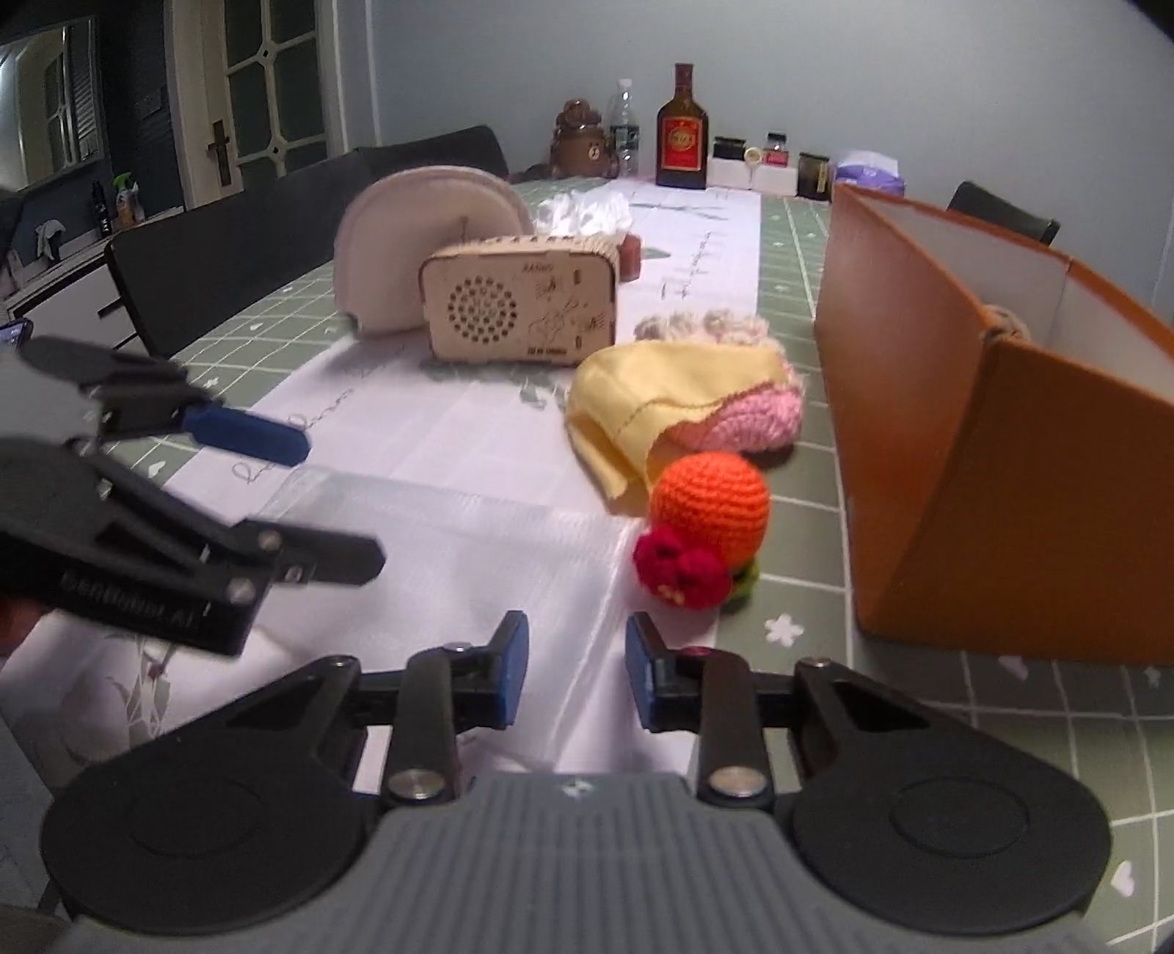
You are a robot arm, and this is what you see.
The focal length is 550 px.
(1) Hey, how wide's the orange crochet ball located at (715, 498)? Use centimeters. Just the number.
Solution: 3.9
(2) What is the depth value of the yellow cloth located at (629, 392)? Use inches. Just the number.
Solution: 9.4
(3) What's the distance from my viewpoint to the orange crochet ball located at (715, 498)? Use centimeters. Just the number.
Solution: 17.0
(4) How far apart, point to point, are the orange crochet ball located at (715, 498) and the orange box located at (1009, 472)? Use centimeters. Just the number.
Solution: 9.2
